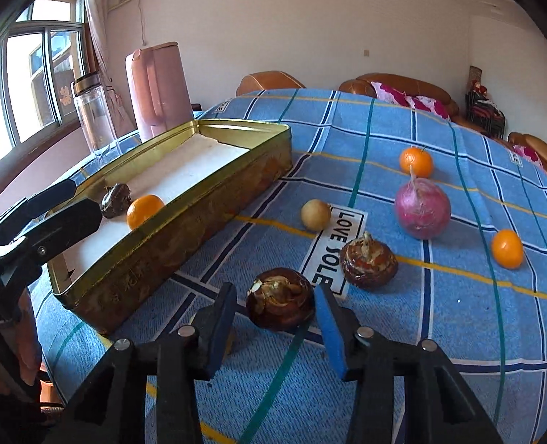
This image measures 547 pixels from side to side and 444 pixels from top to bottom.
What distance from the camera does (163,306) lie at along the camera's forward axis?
0.14 m

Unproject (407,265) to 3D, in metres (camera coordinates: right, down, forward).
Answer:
(0.104, 0.033, 0.147)

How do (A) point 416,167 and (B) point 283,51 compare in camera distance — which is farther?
(B) point 283,51

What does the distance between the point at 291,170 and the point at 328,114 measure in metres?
0.17

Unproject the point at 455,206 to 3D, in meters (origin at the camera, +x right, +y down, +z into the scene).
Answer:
(0.212, -0.021, 0.196)

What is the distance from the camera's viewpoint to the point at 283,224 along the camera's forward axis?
0.19 meters

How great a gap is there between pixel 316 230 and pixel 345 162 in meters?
0.14

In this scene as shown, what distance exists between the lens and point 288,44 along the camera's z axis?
1.88 m

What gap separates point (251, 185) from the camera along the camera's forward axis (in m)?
0.21

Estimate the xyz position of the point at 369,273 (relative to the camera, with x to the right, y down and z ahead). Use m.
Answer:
(0.059, 0.031, 0.126)

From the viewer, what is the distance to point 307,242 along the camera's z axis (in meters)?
0.18

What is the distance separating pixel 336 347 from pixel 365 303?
0.07m

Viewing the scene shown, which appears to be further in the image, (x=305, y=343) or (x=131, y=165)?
(x=131, y=165)

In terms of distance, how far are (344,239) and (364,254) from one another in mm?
39

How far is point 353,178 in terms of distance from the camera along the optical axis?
24.5 cm

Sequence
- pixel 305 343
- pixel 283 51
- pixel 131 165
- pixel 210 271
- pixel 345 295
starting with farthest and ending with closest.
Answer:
pixel 283 51 > pixel 131 165 > pixel 210 271 > pixel 345 295 > pixel 305 343

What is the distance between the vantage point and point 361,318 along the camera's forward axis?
12.2 cm

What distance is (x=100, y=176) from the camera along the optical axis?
23.8 centimetres

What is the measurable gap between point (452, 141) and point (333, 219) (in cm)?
28.7

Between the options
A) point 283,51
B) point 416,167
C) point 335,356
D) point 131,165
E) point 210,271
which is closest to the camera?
point 335,356

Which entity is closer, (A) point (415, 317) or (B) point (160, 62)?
(A) point (415, 317)

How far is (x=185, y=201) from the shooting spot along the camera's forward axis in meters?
0.15

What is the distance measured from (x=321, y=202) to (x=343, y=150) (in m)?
0.16
